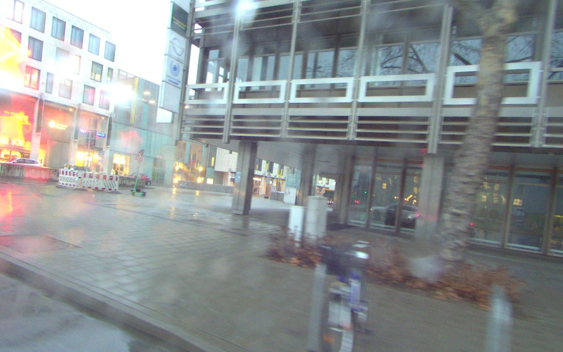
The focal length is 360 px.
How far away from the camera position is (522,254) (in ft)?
42.7

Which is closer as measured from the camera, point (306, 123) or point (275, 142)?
point (306, 123)

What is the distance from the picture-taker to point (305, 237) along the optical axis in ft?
27.6

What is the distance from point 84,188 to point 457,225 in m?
19.6

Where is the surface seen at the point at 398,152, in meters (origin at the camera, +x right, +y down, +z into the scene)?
(4.33, -0.82, 13.84)

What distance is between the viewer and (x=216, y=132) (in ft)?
52.1

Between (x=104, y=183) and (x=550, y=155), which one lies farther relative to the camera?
(x=104, y=183)

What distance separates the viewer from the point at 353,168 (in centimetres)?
1641

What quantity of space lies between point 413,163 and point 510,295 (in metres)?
10.1

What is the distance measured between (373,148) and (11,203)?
12428 mm

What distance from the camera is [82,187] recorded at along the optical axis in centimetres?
2006

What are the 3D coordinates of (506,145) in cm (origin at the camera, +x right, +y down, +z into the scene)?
(616, -80, 1043)

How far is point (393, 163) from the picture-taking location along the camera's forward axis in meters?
16.0

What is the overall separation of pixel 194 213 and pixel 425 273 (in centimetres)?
1001

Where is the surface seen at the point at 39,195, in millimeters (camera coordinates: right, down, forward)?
(-9971, 767, 14198)

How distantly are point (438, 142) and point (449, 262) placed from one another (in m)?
5.20

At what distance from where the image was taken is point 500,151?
11390 millimetres

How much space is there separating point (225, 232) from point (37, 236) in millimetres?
4730

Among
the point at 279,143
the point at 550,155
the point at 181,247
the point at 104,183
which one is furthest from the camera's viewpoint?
the point at 104,183

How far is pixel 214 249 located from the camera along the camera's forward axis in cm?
747

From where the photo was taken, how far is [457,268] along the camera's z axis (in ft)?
23.4

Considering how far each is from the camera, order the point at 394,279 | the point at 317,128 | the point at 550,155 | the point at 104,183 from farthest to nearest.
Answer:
1. the point at 104,183
2. the point at 317,128
3. the point at 550,155
4. the point at 394,279

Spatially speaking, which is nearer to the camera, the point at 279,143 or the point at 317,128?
the point at 317,128
